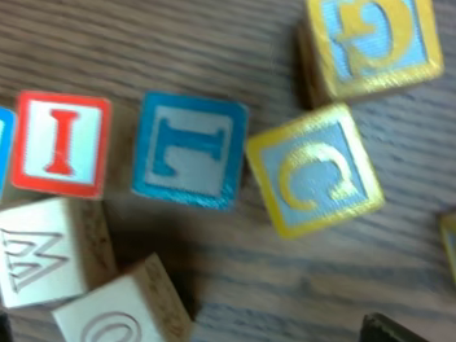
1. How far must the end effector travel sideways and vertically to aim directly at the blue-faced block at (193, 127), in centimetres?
0.3 centimeters to the right / 3.6 centimeters up
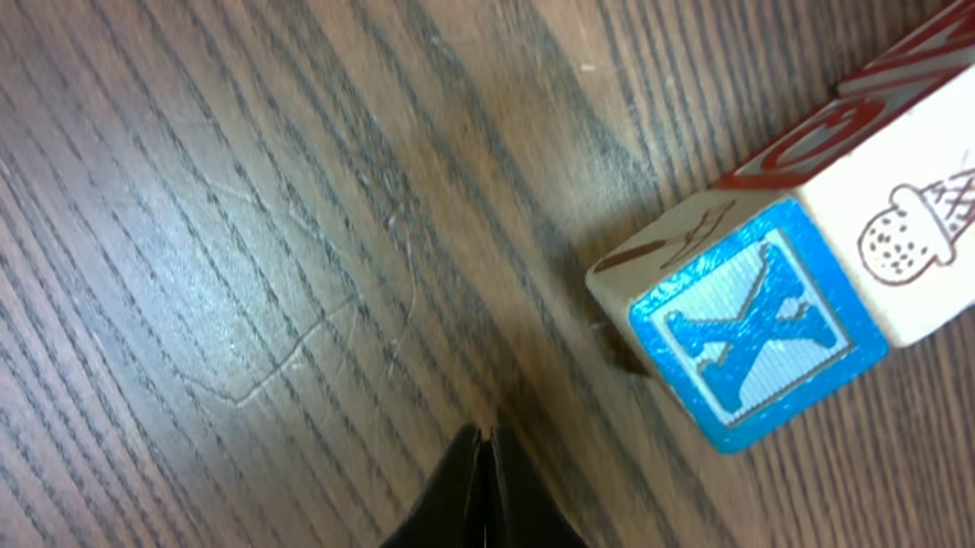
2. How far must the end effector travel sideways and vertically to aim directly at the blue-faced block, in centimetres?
4.1 centimeters to the right / 3.2 centimeters up
